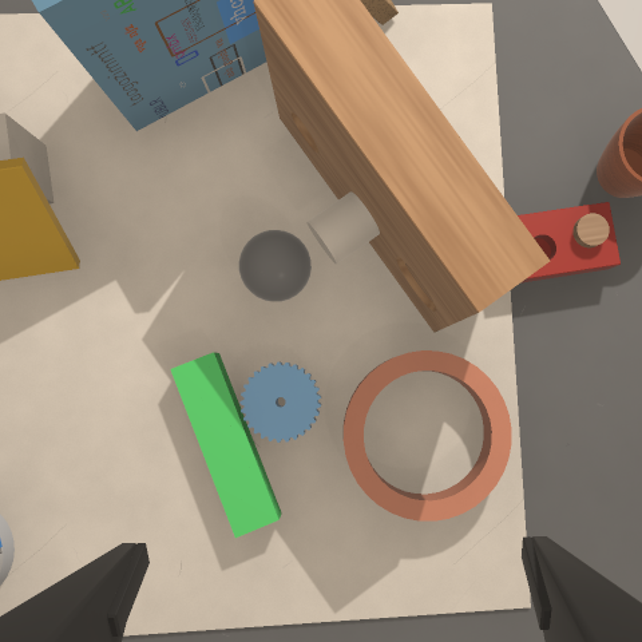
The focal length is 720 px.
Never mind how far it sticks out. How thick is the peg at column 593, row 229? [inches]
0.8 inches
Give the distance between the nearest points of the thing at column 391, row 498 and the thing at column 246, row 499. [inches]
1.9 inches
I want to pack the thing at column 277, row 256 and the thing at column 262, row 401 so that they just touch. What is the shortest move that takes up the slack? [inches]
1.4 inches
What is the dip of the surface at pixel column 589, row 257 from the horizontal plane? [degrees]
0°
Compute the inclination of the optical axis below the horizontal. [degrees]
85°
